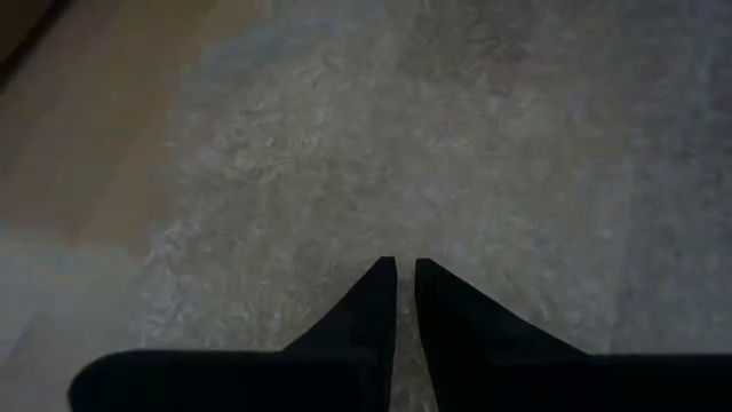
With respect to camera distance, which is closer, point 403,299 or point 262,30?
point 403,299

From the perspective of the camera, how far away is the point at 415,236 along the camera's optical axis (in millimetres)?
116

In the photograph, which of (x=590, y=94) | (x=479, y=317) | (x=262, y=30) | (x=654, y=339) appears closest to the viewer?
(x=479, y=317)

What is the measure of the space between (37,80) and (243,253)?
0.412 feet

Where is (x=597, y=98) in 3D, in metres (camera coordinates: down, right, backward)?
(-0.038, 0.078, -0.125)

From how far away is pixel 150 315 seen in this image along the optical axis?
0.117 metres

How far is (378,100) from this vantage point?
13.4 centimetres

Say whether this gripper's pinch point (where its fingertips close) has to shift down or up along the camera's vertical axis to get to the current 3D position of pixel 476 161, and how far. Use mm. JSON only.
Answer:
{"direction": "up", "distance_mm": 35}

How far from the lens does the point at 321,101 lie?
136 millimetres

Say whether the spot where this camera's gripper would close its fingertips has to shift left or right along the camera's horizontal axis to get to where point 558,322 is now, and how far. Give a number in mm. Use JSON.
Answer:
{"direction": "right", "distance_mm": 44}

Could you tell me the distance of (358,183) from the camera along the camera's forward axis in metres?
0.124

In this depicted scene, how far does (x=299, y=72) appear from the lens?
5.58 inches

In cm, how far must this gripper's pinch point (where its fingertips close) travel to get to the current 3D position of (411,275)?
0.4

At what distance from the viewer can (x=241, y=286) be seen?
117 mm

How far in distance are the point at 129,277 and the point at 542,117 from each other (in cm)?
14.9

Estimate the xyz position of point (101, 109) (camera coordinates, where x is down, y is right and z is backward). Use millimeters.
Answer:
(-40, -107, -147)

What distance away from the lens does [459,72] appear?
0.134 m

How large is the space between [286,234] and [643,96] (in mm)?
128

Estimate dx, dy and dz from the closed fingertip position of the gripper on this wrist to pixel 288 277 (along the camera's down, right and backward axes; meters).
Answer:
(0.002, -0.035, -0.007)

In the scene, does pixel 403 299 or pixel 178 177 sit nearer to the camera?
pixel 403 299

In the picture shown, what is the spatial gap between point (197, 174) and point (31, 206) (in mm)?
64

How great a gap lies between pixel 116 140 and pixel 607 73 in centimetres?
18.2

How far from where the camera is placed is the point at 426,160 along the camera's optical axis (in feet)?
0.408

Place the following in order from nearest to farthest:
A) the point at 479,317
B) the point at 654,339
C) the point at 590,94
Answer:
the point at 479,317, the point at 654,339, the point at 590,94

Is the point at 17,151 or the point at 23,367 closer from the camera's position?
the point at 23,367

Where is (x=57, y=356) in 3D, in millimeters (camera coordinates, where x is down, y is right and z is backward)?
(46, -98, -116)

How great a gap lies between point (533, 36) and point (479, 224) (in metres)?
0.076
